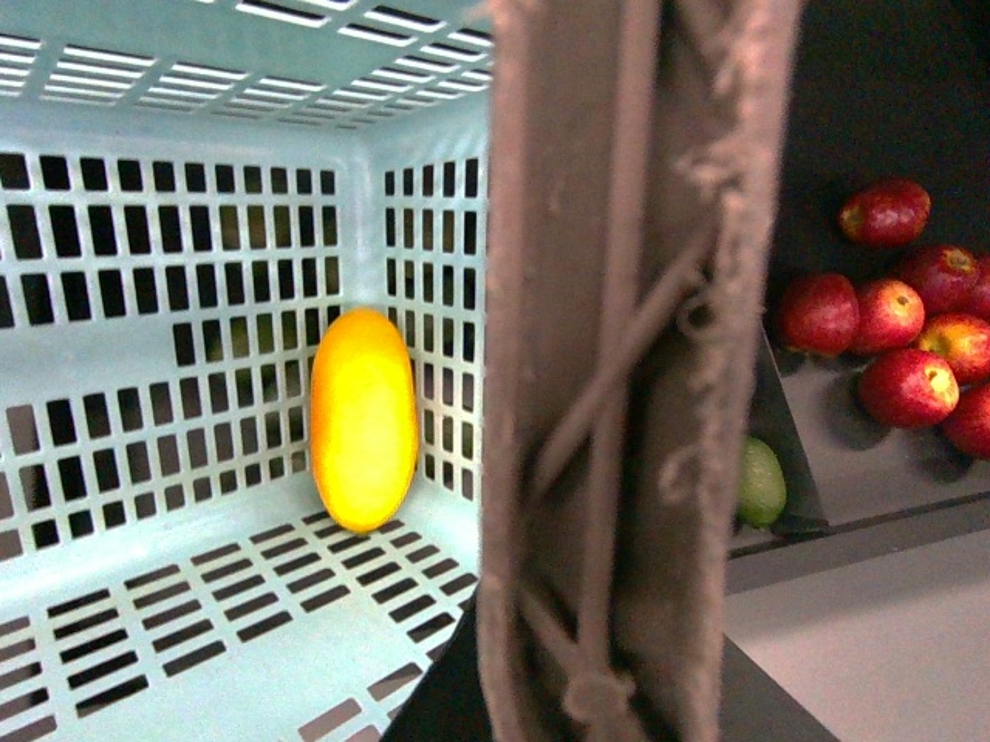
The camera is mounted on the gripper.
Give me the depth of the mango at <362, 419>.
11.5 in
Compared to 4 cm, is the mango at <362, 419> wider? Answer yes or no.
Yes
